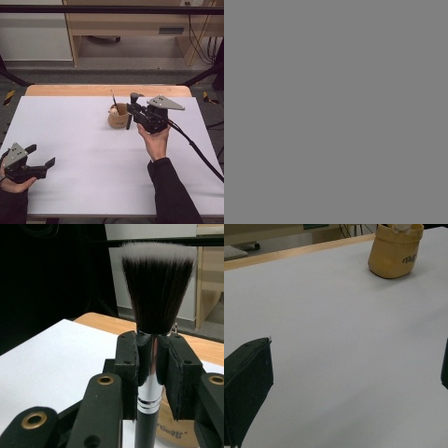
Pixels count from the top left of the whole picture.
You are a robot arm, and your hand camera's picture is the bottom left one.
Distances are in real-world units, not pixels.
Measure the spot at pixel (2, 253) to the spot at pixel (89, 278), straight line. 1.8 ft
Any idea how far the spot at pixel (69, 357) is from the spot at pixel (216, 272)? 3.9 ft
Find the depth of the spot at pixel (216, 272). 4.1 ft
How far would I have to move to get from the spot at pixel (72, 354) to the spot at pixel (188, 290) in a straight line? 3.9 ft
Please tell me the depth of the spot at pixel (69, 357) as seen from the camera. 1.5 ft
From where this photo was taken, how far away is the spot at pixel (2, 253)? 4.0 ft
